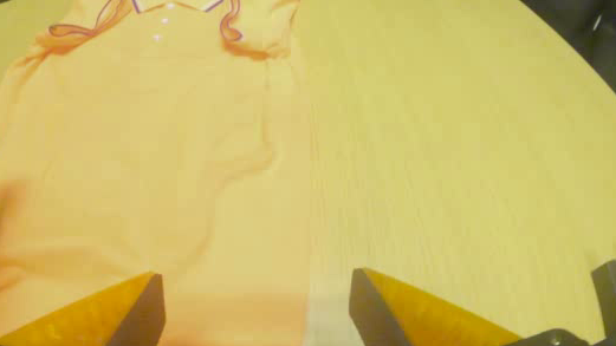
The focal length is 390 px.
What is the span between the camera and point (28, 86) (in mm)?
309

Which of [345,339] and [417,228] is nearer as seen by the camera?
[345,339]

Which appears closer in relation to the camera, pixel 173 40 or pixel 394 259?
pixel 394 259

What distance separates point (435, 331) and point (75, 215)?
24.1cm

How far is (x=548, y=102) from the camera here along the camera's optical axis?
366mm

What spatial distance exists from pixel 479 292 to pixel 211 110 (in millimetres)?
271

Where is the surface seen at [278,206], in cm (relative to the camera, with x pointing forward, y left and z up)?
(26.2, 2.0, -2.6)

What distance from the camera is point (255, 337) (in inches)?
7.91

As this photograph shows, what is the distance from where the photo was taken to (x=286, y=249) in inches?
9.50

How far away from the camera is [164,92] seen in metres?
0.327

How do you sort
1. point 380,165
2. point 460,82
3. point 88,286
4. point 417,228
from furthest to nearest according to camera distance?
point 460,82 > point 380,165 > point 417,228 > point 88,286

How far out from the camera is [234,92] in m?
0.334

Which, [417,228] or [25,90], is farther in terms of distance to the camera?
[25,90]

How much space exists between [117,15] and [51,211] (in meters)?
0.326

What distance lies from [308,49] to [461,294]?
0.313 metres

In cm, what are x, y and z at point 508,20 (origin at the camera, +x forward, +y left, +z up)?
(49.2, -32.9, 25.4)

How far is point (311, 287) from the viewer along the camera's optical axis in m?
0.226

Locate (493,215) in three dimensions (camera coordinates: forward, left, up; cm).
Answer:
(26.9, -14.5, -4.1)

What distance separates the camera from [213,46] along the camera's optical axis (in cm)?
38.2

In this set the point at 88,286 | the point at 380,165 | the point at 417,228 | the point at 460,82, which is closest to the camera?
the point at 88,286

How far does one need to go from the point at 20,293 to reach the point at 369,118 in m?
0.317

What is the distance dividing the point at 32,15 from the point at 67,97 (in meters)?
0.289

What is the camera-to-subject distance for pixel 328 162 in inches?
11.50
